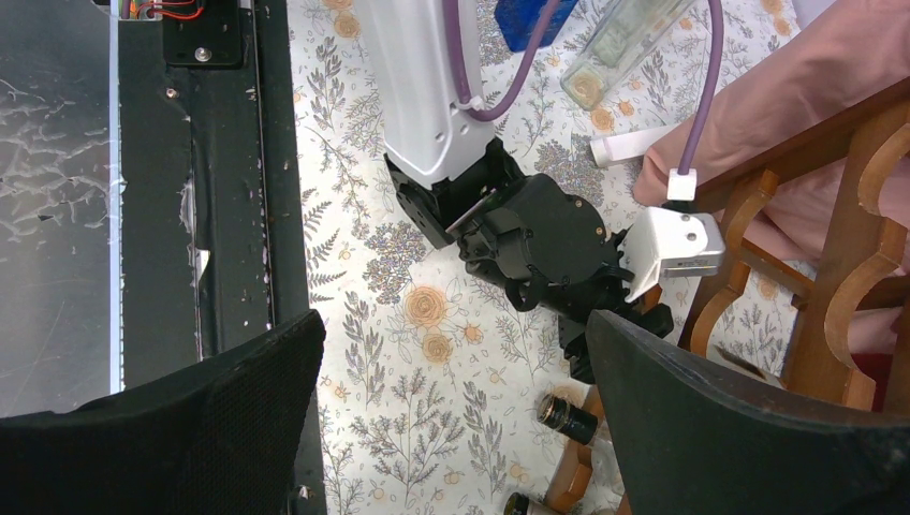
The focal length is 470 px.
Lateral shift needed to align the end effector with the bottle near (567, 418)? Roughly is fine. 10 cm right.
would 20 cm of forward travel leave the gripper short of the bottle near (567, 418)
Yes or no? No.
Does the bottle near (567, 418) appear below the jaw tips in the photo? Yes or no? Yes.
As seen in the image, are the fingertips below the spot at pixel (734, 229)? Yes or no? Yes.
